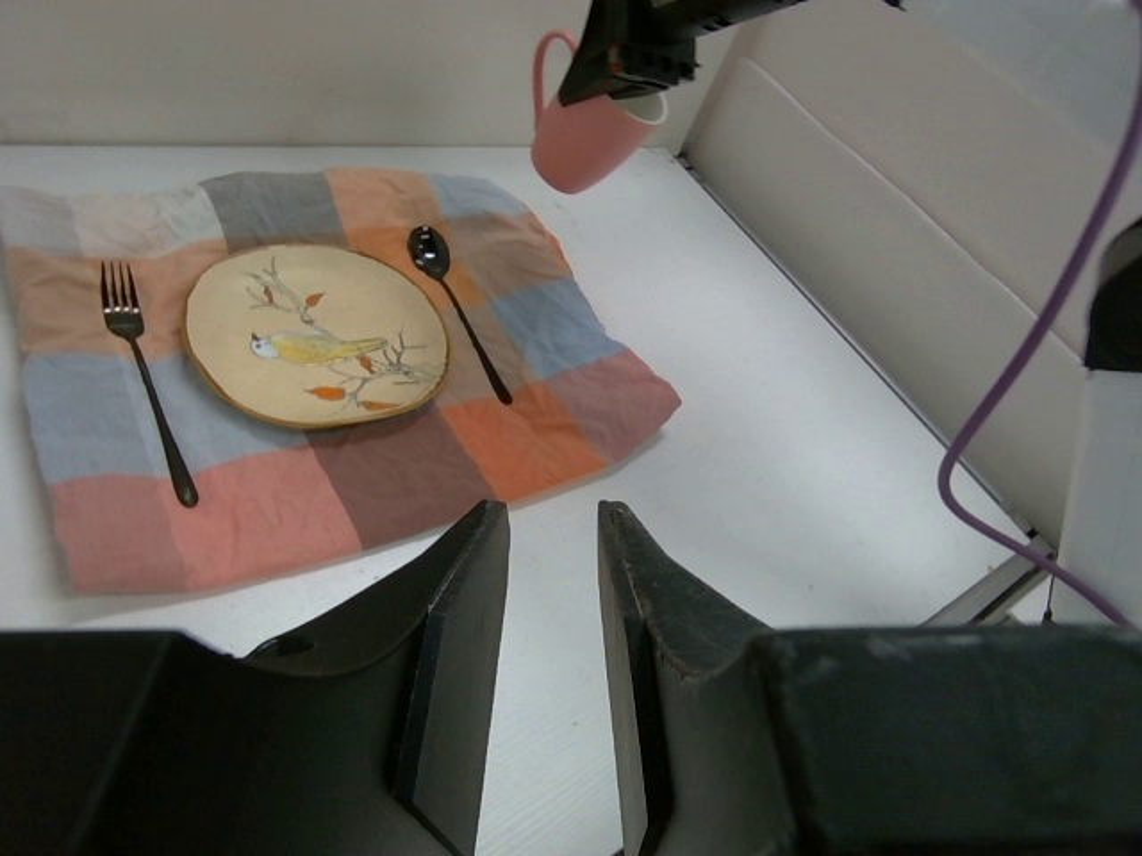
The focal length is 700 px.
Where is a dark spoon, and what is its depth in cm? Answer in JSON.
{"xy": [425, 241], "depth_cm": 65.0}
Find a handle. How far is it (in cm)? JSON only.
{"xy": [181, 477], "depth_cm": 44.2}
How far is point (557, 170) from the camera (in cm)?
58.6
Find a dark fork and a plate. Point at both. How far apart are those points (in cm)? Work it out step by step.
Dark fork: at (116, 284), depth ≈ 50.6 cm
Plate: at (311, 337), depth ≈ 54.8 cm
Difference in the image plane ≈ 13.2 cm
Depth difference = 54.8 - 50.6 = 4.2 cm
Distance = √(difference in the image plane² + depth difference²) = √(13.2² + 4.2²) = 13.9 cm
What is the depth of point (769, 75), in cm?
91.7
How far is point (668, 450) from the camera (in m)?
0.627
